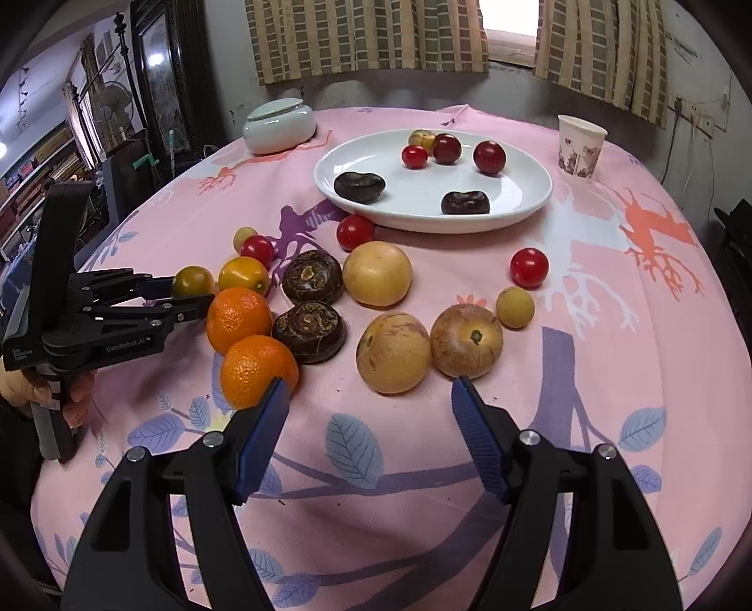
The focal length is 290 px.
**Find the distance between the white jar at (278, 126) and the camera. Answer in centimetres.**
about 40.3 centimetres

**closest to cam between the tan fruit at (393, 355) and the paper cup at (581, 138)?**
the tan fruit

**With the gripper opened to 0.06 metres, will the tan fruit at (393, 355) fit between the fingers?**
yes

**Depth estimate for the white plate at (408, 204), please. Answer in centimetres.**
about 26.5 centimetres

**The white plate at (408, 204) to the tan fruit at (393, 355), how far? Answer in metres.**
about 0.181 metres

